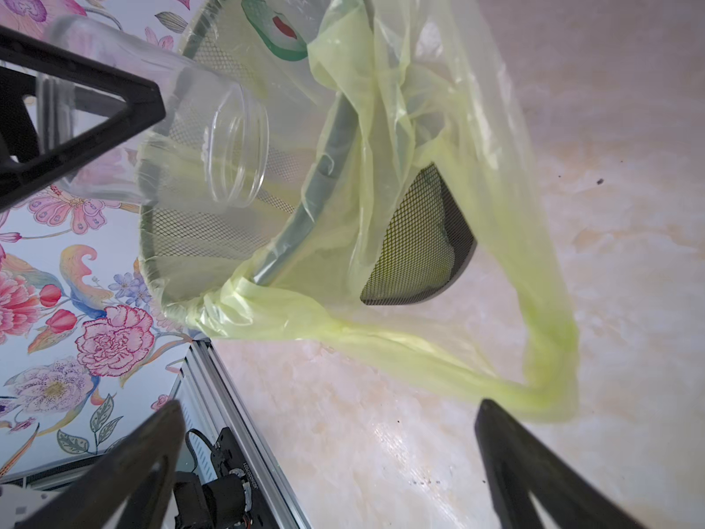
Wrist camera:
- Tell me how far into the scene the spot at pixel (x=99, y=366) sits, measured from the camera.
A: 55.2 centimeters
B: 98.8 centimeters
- A: 55.2 centimeters
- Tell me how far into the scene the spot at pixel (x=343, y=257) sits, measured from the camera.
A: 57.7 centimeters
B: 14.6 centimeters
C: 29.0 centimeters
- B: 14.6 centimeters
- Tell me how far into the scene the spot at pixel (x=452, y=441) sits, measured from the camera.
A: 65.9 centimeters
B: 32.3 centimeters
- B: 32.3 centimeters
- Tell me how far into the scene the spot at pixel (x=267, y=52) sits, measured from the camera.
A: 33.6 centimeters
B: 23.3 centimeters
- B: 23.3 centimeters
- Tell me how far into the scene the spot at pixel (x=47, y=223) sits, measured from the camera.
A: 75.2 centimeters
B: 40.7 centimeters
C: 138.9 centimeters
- B: 40.7 centimeters
